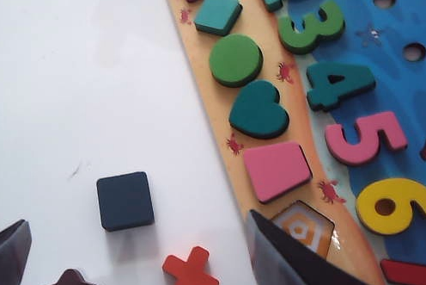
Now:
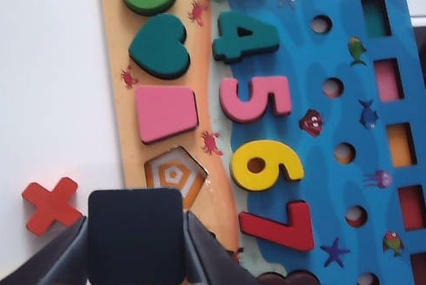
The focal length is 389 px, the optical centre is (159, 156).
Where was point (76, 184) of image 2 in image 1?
[207, 252]
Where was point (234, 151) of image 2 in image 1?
[356, 196]
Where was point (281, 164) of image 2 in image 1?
[412, 202]
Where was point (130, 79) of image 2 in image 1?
[236, 146]
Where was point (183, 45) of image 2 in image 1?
[278, 104]
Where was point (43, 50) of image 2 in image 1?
[156, 138]
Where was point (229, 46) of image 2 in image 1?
[324, 95]
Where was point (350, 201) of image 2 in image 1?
out of view
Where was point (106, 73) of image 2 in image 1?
[213, 145]
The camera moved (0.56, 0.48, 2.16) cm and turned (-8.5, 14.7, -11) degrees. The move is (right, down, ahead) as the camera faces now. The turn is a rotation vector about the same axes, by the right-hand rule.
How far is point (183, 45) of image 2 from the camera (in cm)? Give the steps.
In image 1: (278, 104)
Lens distortion: small
With the camera's turn undone = (278, 104) rotated by (8.5, -14.7, 11) degrees = (190, 62)
Shift in y = 62 - 45 = 17 px
Pixels from centre = 62 - 156 = -94 px
Depth = (focal length · move down - pixels from centre · move ahead) / shift = (389 · 0.48 - (-94) · 2.16) / 17 = (186.72 - (-203.04)) / 17 = 389.76 / 17 = 22.9 cm
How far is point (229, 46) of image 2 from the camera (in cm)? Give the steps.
In image 1: (324, 95)
Lens distortion: small
With the camera's turn undone = (324, 95) rotated by (8.5, -14.7, 11) degrees = (232, 63)
Shift in y = 63 - 46 = 17 px
Pixels from centre = 63 - 156 = -93 px
Depth = (focal length · move down - pixels from centre · move ahead) / shift = (389 · 0.48 - (-93) · 2.16) / 17 = (186.72 - (-200.88)) / 17 = 387.6 / 17 = 22.8 cm
